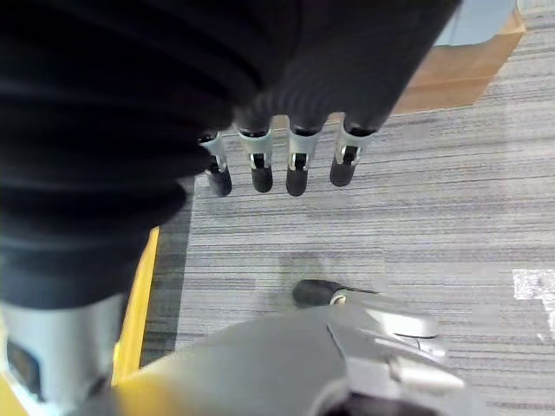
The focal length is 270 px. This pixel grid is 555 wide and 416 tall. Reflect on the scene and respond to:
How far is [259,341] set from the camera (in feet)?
0.310

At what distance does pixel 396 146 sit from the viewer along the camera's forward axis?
600 millimetres

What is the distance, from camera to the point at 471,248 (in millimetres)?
527

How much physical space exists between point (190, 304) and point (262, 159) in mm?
549

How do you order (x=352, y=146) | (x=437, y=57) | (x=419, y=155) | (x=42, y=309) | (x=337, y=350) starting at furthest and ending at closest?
(x=419, y=155)
(x=437, y=57)
(x=352, y=146)
(x=337, y=350)
(x=42, y=309)

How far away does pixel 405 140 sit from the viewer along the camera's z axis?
59.7cm

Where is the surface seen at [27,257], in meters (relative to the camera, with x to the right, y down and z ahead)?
(-0.041, 0.006, 0.047)

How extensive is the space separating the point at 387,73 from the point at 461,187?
603 mm

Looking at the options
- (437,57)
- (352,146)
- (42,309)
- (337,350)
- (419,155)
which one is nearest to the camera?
(42,309)

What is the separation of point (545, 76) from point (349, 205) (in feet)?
1.554

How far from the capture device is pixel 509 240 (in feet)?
1.686

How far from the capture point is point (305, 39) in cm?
5.5

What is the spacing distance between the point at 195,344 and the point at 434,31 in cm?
11.1

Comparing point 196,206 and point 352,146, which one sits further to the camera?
point 196,206

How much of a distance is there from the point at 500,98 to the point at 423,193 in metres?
0.256

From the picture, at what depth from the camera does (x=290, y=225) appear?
62.6 cm

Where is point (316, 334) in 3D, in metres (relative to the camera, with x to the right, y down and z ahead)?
(0.020, 0.044, 0.105)

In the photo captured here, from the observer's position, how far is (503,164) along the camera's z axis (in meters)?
0.541

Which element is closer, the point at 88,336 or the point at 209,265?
the point at 88,336

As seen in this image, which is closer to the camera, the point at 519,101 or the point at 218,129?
the point at 218,129

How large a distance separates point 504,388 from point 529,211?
32.6 cm

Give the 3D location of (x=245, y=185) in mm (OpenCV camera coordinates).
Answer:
(-46, -87, 677)

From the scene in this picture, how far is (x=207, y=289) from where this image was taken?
25.45 inches
